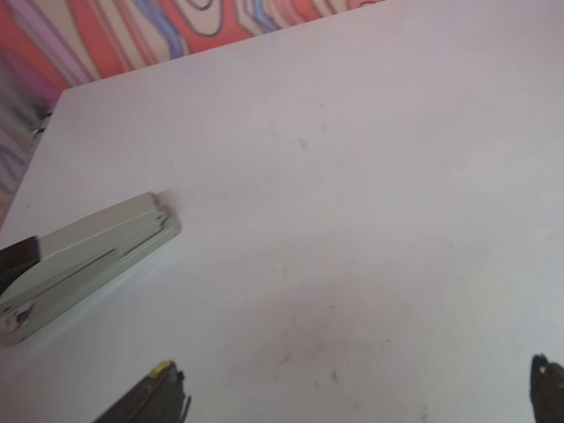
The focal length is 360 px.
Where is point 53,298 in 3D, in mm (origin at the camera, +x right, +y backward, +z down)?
(-172, -327, 61)

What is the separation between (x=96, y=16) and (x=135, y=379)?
15.49 inches

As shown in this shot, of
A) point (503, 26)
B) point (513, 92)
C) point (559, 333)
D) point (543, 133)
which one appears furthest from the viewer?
point (503, 26)

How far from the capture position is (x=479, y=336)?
21.5 cm

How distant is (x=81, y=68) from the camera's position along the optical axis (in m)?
0.51

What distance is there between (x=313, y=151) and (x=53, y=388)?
257 millimetres

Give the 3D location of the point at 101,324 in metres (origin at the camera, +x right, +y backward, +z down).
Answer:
(-0.133, -0.318, 0.079)

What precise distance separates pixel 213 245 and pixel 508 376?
23.5 centimetres

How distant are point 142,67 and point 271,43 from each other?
0.18 metres

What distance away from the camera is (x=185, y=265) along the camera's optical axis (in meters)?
0.32

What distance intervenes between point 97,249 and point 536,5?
503 millimetres

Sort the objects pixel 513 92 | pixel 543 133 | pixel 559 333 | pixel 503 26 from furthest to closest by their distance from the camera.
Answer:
pixel 503 26 → pixel 513 92 → pixel 543 133 → pixel 559 333

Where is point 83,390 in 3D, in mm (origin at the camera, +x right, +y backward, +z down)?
(-132, -294, 115)

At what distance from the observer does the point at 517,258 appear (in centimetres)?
22.8

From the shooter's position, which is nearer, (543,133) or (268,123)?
(543,133)

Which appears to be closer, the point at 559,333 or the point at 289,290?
the point at 559,333

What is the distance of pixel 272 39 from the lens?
0.46m

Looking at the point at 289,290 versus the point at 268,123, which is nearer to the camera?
the point at 289,290

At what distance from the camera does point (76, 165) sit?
43.8cm

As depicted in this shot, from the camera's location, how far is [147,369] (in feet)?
0.93

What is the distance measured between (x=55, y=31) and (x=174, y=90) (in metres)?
0.16

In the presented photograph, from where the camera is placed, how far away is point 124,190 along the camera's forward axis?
393 millimetres

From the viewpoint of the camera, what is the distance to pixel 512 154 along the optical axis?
26.9 centimetres
